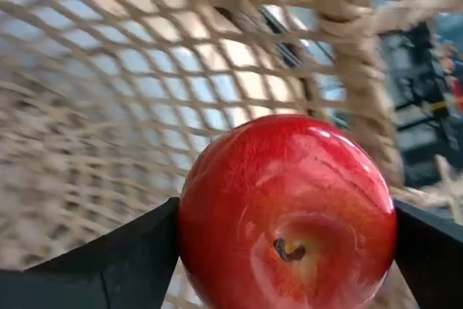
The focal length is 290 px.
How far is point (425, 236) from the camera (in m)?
0.08
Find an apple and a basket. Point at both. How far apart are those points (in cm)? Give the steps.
Apple: pixel (289, 228), depth: about 8.3 cm
Basket: pixel (122, 78), depth: about 23.6 cm
Offset across the image: about 15.1 cm
Depth offset = 23.6 - 8.3 = 15.3 cm
Total distance = sqrt(offset across the image^2 + depth offset^2) = sqrt(15.1^2 + 15.3^2) = 21.5 cm
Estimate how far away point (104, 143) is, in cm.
23.0
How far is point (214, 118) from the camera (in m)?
0.26
